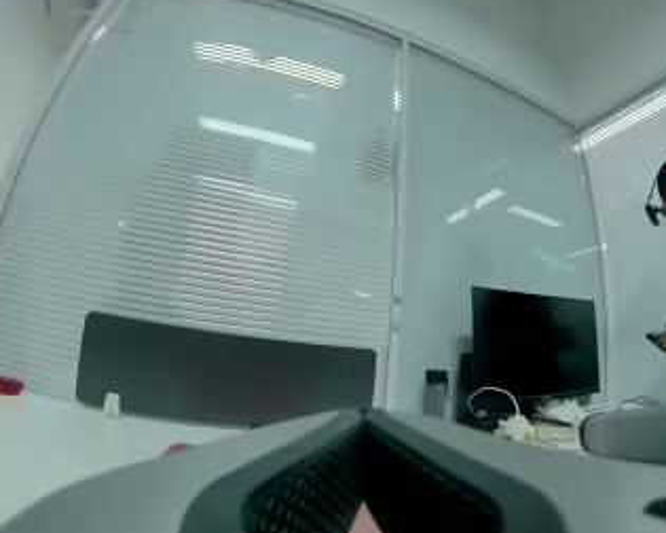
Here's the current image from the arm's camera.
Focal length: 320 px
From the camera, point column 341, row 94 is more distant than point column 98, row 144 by 0.299 m.
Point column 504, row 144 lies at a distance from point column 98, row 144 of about 1.679 m.
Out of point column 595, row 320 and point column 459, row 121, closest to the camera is point column 595, row 320.
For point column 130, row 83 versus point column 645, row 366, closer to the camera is point column 130, row 83.
